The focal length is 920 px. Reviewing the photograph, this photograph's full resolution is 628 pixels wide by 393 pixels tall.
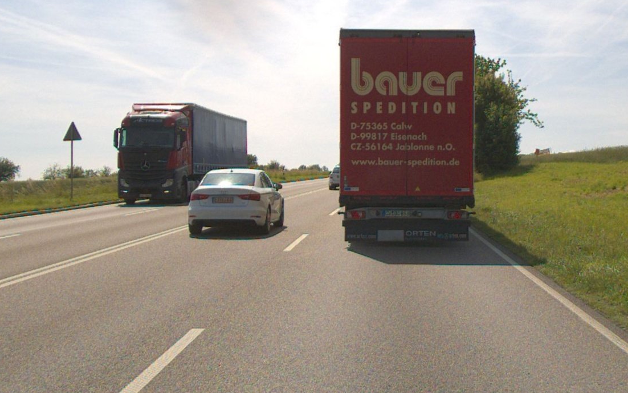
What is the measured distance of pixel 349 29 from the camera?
55.3 feet

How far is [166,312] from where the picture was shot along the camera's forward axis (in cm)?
972

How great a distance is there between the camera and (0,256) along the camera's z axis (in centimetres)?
1605

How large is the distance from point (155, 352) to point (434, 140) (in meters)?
10.1

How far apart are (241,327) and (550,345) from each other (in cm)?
289

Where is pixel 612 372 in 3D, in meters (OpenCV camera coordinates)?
(2.20, 1.24, 6.71)

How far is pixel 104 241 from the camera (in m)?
19.0

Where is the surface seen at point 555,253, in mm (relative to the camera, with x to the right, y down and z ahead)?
(4141, 936, 15556)

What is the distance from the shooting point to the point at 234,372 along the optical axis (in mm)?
6998

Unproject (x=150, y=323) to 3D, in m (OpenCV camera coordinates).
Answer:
(-1.57, 1.16, 9.06)

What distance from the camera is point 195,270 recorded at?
1358cm

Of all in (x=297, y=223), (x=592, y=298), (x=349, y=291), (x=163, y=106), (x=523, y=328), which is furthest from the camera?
(x=163, y=106)

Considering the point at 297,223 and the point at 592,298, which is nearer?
the point at 592,298

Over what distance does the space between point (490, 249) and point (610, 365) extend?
9.72 m

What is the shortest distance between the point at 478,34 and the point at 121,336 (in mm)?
10284

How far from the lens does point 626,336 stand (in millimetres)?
8163

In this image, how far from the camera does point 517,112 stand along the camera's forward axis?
76261 mm

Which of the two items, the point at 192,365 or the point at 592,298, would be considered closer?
the point at 192,365

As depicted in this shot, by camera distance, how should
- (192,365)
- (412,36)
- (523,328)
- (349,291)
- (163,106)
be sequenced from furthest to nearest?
(163,106) → (412,36) → (349,291) → (523,328) → (192,365)

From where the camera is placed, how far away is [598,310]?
31.8 ft

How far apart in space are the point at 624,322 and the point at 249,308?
3912mm

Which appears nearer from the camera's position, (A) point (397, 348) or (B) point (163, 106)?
(A) point (397, 348)

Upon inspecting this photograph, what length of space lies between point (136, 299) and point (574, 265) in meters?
5.92
